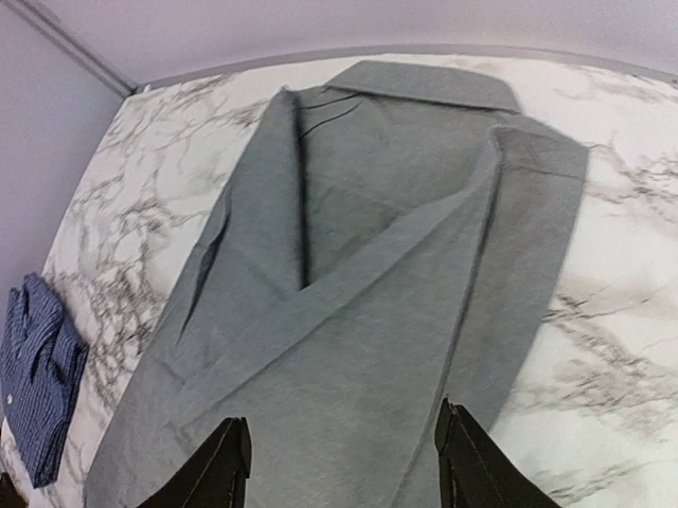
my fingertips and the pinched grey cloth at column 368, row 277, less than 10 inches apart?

yes

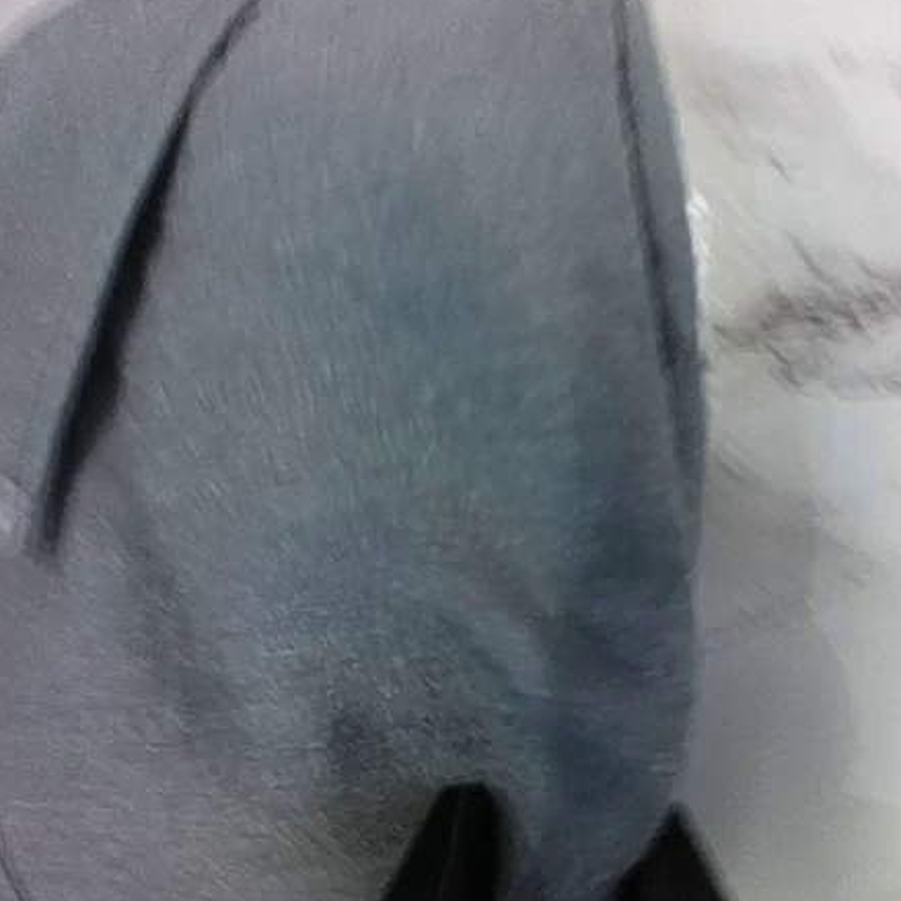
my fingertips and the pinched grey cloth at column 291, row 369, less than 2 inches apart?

no

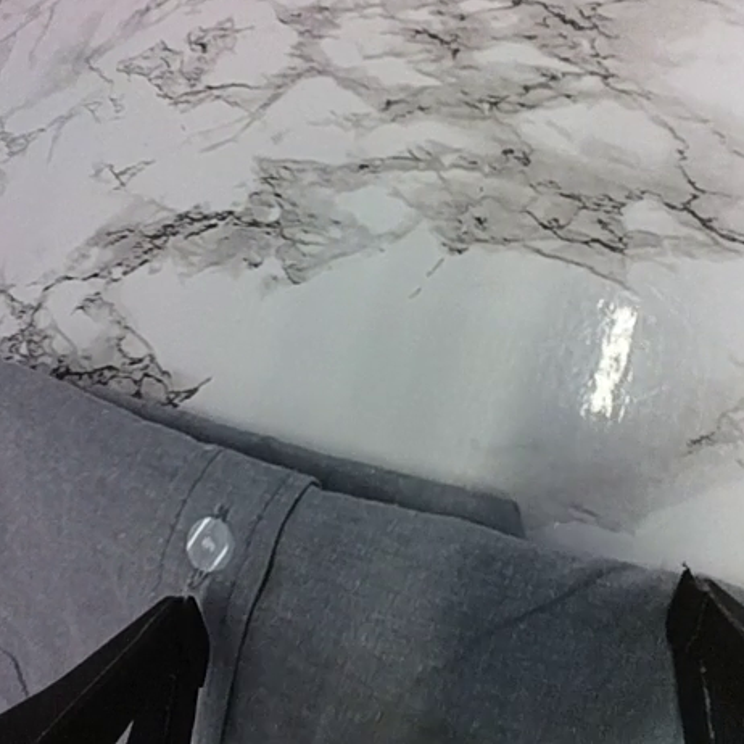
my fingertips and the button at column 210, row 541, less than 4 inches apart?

yes

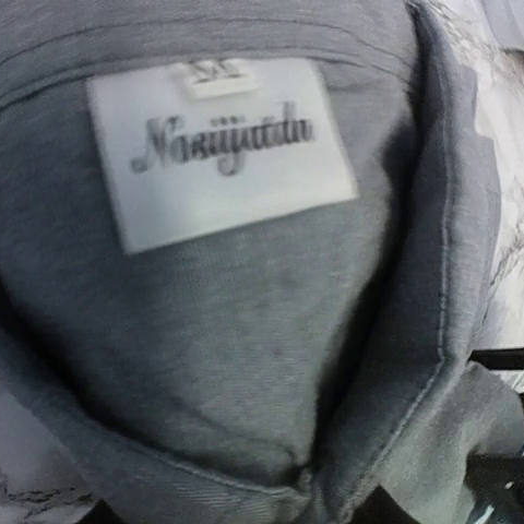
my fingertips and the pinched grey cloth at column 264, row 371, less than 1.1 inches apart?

no

